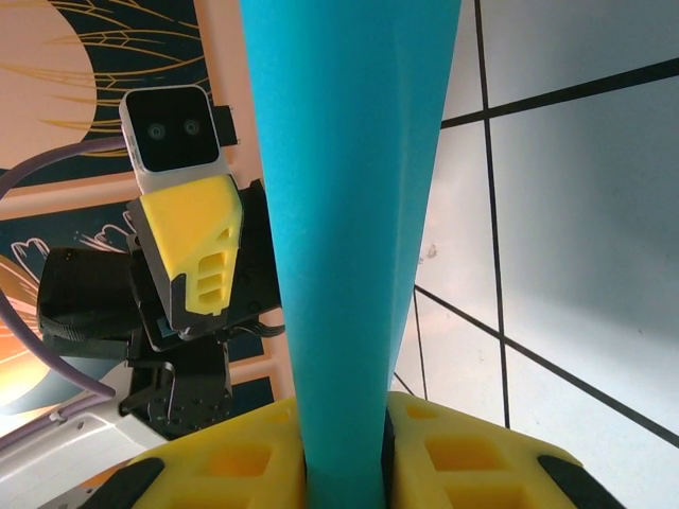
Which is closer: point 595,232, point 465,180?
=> Point 595,232 is closer.
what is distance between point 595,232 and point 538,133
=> 0.041 m or so.
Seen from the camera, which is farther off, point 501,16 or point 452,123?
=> Point 452,123, it's more distant.
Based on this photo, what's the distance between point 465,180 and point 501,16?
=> It's about 0.069 m.
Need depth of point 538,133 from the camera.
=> The camera is 0.146 m from point 538,133.
